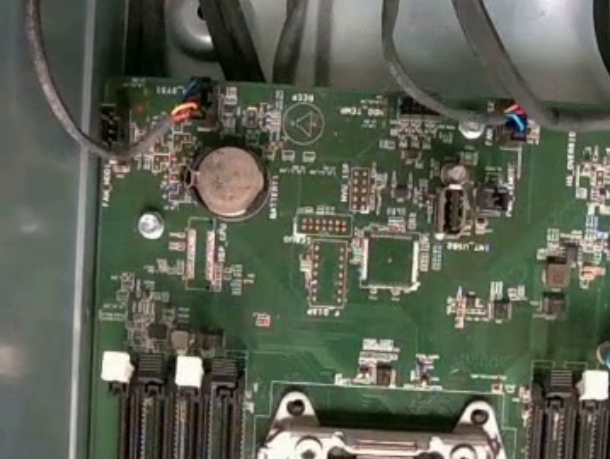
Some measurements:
Query: What is the distance between the point at (467, 53) and the point at (137, 277), measured point to point, in centimeters? Reply in plain English.
Result: 12.5 centimeters
Query: What is the distance between the point at (304, 348) and the point at (222, 253), measured point to point, in centimeters? Reply in plain English.
Result: 3.8 centimeters
Query: What is the distance between the point at (343, 316) and the point at (2, 277), measured point to point, in centimeters? Reply in plain English.
Result: 9.2 centimeters
Query: Give me the depth of the point at (343, 316). Use centimeters. Reply in plain English.
Result: That's 20.3 centimeters.
